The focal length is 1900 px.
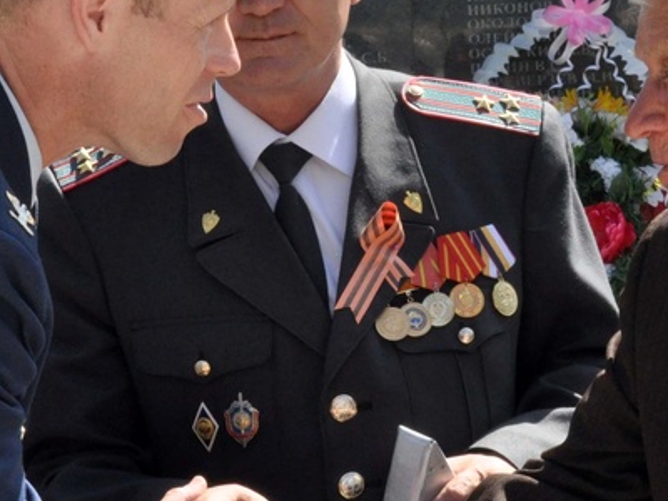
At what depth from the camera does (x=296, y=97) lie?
8.89 ft

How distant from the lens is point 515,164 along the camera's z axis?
2798 mm

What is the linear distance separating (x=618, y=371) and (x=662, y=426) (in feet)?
0.51

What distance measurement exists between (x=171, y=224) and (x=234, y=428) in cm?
30

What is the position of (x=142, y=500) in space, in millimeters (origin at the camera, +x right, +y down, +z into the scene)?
(-254, 332, 2523)

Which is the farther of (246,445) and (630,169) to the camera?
(630,169)

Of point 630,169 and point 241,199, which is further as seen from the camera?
point 630,169

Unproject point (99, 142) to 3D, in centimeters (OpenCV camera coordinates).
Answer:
(-26, -12, 212)

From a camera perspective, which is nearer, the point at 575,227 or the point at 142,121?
the point at 142,121

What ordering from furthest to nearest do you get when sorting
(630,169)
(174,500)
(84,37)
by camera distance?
(630,169) → (174,500) → (84,37)

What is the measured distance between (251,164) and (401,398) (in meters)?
0.39

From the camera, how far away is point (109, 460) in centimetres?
264

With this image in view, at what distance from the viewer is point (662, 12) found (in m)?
2.27

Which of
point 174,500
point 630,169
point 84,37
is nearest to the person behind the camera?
point 84,37

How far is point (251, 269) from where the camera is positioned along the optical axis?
2630mm

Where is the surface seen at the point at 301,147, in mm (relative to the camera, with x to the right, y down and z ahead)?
(-46, -145, 2701)

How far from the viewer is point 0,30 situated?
2.03 meters

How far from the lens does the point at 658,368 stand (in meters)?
2.35

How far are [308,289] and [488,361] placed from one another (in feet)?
0.95

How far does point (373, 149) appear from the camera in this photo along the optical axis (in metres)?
2.71

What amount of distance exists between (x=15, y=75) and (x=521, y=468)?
94 centimetres

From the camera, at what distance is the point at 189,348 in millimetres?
2655

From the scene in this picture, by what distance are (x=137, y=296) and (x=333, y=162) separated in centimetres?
33
